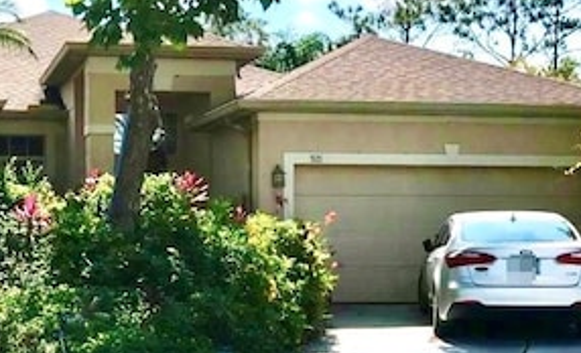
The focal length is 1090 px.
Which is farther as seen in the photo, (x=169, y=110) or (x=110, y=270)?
(x=169, y=110)

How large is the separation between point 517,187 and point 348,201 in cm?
274

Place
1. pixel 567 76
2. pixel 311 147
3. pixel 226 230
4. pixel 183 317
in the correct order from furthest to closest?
pixel 567 76 → pixel 311 147 → pixel 226 230 → pixel 183 317

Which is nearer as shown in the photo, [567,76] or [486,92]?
[486,92]

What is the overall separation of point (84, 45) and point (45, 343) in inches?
342

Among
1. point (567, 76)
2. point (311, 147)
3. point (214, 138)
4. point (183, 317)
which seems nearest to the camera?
point (183, 317)

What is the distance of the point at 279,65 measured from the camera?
150ft

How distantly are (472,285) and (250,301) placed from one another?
237 centimetres

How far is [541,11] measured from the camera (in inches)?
1691

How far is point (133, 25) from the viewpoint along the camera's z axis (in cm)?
1079

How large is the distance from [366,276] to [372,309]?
2.36 ft

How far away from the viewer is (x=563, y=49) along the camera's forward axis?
42.7 m

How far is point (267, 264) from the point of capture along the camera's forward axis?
40.5 feet

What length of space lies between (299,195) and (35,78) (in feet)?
25.7

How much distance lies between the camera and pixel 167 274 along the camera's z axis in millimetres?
11851

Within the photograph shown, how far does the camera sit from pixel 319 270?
45.2 ft

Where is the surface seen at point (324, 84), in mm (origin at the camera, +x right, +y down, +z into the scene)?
(518, -1456, 17375)

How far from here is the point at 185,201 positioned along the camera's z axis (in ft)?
46.0

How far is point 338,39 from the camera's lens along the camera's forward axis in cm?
4646

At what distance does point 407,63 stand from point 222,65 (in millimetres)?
3177

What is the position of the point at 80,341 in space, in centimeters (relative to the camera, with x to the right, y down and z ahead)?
(-189, 150, 979)

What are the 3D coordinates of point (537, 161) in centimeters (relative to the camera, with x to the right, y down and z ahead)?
(383, -25, 1783)

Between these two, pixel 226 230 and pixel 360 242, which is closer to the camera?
pixel 226 230
